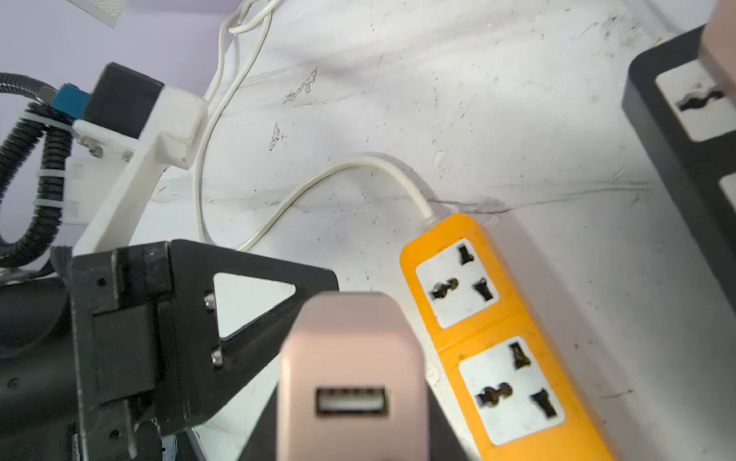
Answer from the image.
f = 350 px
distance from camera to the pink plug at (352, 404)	61 mm
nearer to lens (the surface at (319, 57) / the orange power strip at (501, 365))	the orange power strip at (501, 365)
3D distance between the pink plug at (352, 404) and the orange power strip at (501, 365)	131 mm
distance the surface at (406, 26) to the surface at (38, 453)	385 mm
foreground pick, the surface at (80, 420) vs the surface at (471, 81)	the surface at (80, 420)
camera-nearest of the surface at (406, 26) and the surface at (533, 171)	the surface at (533, 171)
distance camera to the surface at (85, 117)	141 mm
